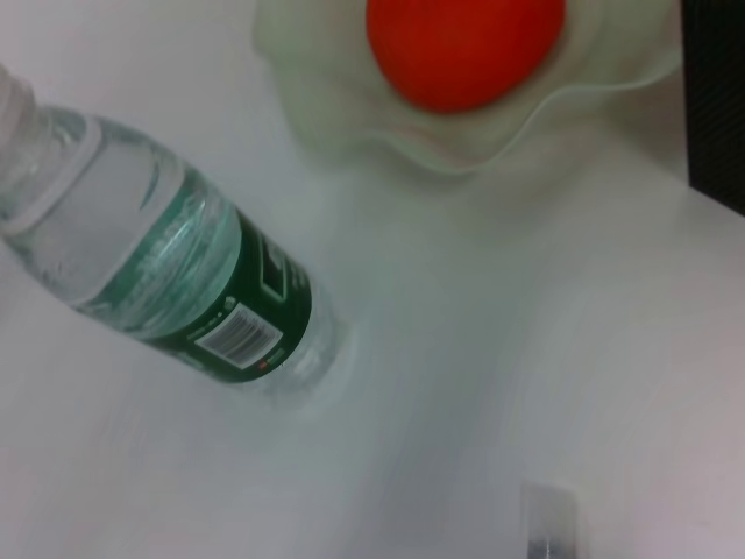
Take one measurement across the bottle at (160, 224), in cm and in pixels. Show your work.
Real size: about 5.7 cm
Edges: (111, 326), (189, 167)
Size in the image = sqrt((189 - 111)^2 + (326 - 167)^2) = 177 px
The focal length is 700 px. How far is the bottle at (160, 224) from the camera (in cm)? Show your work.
Depth = focal length * real size / size in the image = 700 * 5.7 / 177 = 22.5 cm
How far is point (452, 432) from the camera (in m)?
0.271
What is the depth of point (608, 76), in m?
0.306
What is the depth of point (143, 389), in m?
0.338
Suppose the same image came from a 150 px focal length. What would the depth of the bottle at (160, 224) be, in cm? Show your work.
Depth = focal length * real size / size in the image = 150 * 5.7 / 177 = 4.8 cm
